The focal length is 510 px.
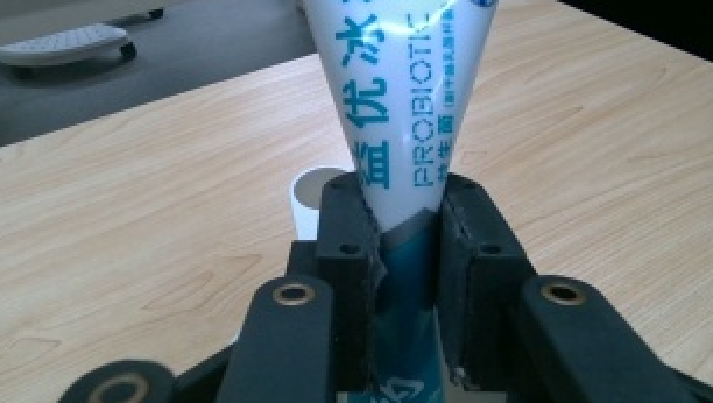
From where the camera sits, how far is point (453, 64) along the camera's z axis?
8.1 centimetres

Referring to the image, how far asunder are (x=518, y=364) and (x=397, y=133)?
0.041 meters

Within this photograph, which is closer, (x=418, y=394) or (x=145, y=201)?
(x=418, y=394)

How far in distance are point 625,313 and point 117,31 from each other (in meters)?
1.820

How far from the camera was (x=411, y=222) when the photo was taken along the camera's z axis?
0.092m

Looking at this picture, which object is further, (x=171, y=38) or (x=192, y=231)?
(x=171, y=38)

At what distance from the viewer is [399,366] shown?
0.304 ft

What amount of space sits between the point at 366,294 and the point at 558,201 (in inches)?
9.21

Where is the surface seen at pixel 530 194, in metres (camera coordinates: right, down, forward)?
(0.099, -0.004, 0.289)

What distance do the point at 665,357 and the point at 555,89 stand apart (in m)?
0.215

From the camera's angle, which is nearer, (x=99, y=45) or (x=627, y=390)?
(x=627, y=390)

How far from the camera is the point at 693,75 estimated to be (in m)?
0.379

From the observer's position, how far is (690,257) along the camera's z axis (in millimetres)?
252

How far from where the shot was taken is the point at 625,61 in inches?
15.62

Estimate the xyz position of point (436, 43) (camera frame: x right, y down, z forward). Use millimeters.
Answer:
(13, -25, 79)

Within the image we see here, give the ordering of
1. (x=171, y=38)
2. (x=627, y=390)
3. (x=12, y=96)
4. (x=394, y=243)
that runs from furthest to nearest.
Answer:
(x=171, y=38)
(x=12, y=96)
(x=394, y=243)
(x=627, y=390)

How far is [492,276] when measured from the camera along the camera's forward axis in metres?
0.077

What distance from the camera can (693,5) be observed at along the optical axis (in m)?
1.016

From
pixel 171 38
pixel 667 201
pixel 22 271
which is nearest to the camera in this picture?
pixel 22 271

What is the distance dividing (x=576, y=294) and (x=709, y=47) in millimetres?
1218

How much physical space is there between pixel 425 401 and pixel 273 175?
0.232m

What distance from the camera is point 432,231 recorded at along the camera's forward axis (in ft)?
0.306

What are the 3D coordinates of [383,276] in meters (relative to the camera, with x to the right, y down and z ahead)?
(0.005, 0.013, 0.092)
